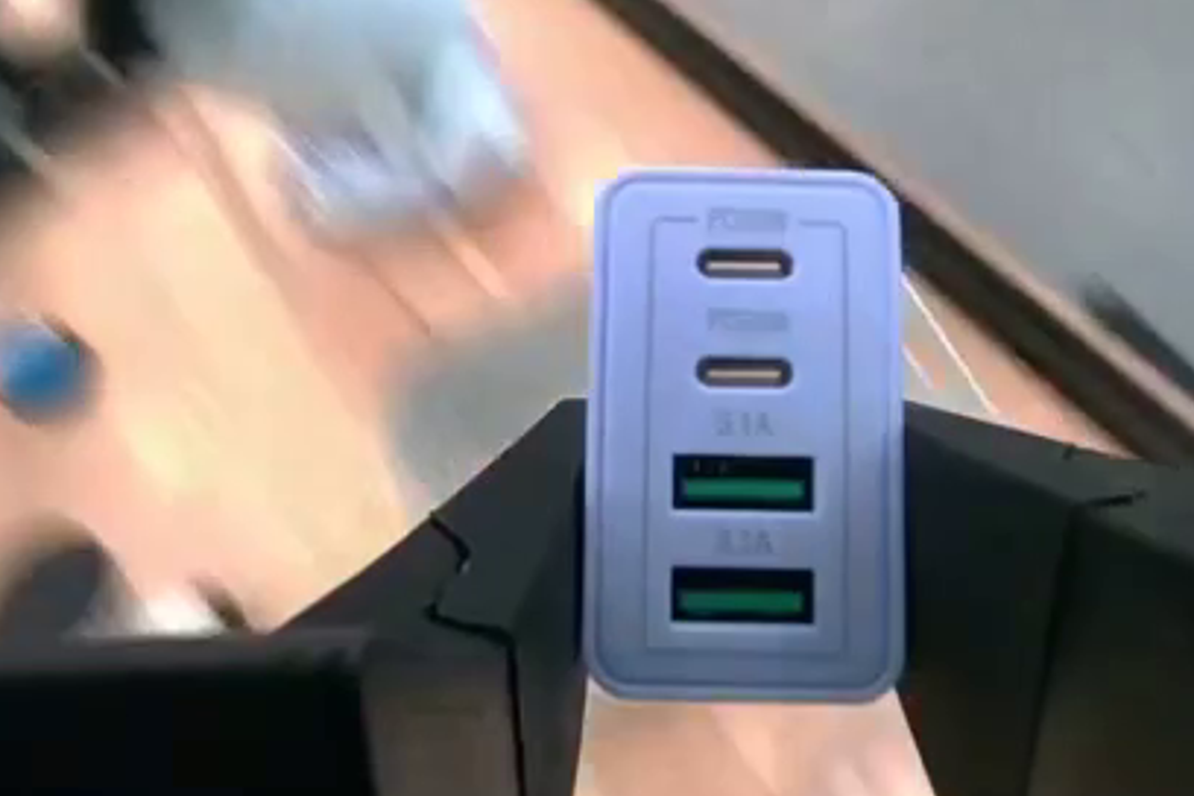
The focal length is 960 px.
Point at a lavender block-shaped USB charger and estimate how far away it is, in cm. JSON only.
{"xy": [750, 431], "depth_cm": 8.2}
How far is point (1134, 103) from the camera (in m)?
1.460
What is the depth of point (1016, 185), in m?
1.412
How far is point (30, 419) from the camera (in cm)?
46.2
